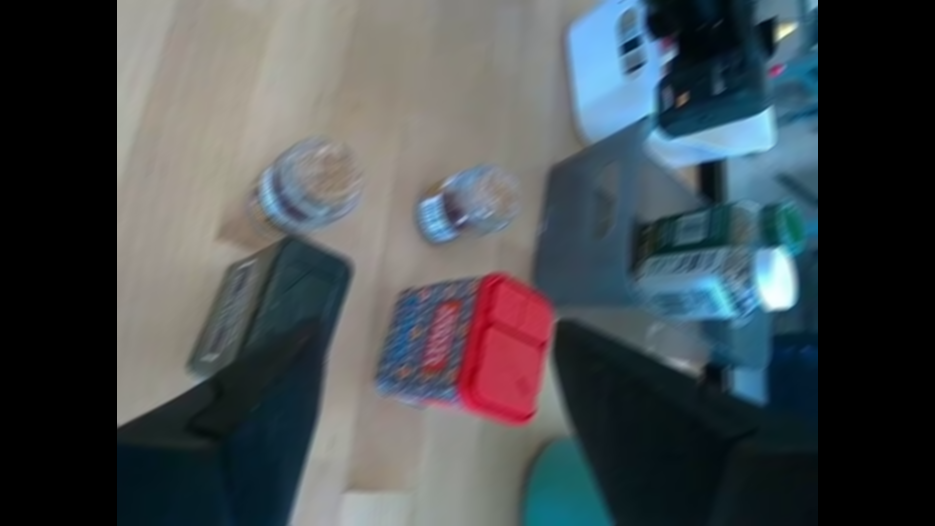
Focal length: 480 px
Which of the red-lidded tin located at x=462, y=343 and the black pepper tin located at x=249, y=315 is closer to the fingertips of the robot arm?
the black pepper tin
